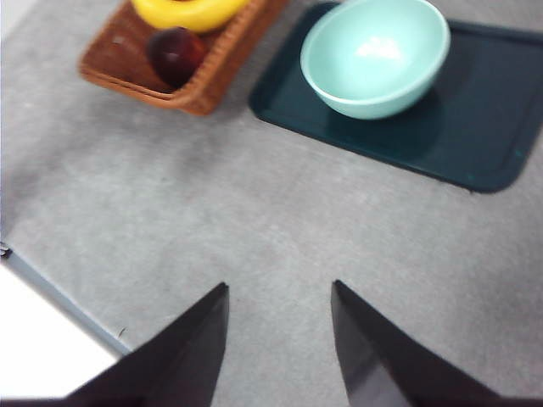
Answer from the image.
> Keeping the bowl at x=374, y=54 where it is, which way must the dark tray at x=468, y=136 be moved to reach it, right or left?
left
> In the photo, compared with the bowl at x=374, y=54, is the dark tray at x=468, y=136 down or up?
down
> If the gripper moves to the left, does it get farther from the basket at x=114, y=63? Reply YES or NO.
NO.
